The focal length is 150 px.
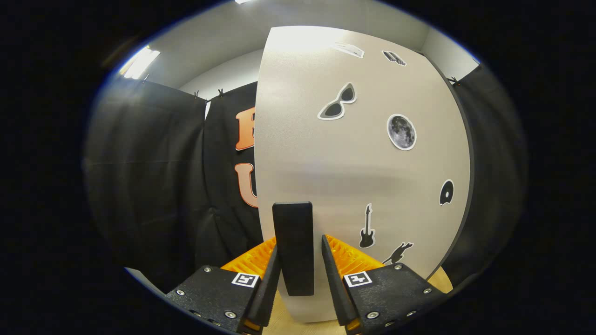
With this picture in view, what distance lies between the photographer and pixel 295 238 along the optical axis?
12.3 centimetres

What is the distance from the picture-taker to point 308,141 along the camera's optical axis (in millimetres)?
150

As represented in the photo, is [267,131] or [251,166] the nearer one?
[267,131]

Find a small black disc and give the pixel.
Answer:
(446, 192)

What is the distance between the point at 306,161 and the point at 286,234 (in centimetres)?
8.2

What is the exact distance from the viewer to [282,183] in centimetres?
15.2

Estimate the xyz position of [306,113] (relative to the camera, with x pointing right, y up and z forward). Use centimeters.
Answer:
(0.4, 7.2, 14.9)

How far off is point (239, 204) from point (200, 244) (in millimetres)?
419

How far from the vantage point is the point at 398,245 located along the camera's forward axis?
0.150 meters

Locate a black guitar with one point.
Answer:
[367,228]

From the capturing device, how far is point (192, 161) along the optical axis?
78.9cm

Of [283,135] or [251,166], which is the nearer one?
[283,135]

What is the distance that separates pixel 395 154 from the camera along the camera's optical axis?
147mm

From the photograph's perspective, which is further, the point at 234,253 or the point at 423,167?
the point at 234,253

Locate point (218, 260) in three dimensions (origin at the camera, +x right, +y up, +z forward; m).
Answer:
(-0.557, -0.656, 0.732)

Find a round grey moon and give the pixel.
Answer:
(401,132)

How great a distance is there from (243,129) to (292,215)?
0.813 meters

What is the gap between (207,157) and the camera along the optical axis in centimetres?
86.6

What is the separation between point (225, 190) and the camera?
2.754ft

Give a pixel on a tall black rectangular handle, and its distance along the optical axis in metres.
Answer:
[293, 246], 0.123 metres

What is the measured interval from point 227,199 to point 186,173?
330mm
